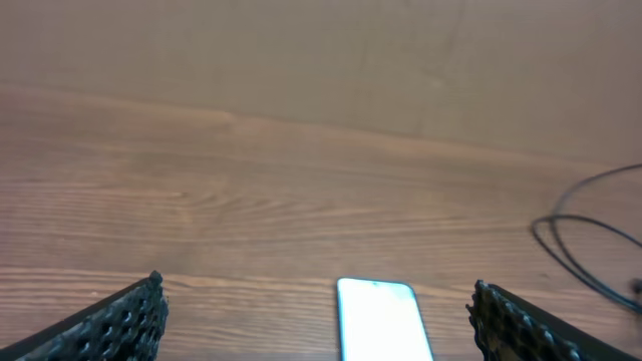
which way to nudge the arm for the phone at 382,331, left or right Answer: right
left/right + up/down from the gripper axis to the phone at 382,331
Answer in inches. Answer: right: 2.1 inches, down: 6.6 inches
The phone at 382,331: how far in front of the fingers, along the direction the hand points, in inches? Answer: 4.9 inches
